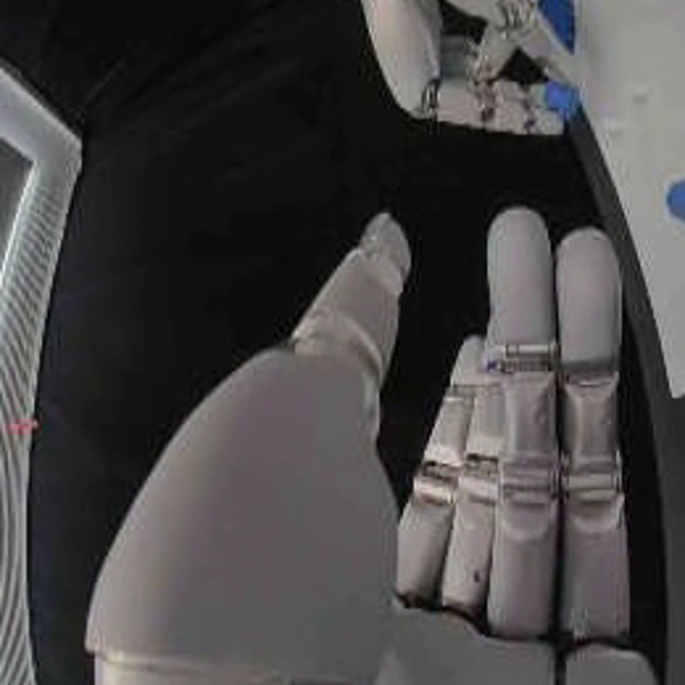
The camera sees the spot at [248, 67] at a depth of 47 in.
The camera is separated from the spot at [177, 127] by 49 in.
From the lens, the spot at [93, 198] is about 53 in away.
